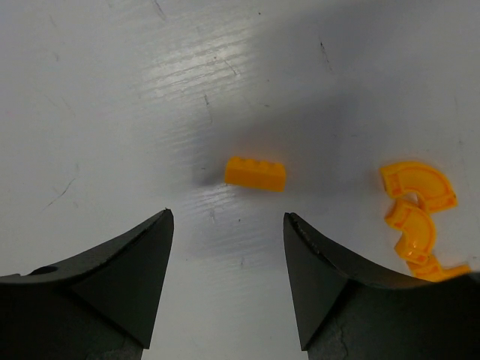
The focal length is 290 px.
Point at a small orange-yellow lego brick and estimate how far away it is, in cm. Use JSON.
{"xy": [264, 175], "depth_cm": 15.7}
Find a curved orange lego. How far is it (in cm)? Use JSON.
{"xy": [407, 176], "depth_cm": 15.6}
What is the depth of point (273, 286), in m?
0.20
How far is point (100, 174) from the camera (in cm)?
18.0
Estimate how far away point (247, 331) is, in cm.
21.8
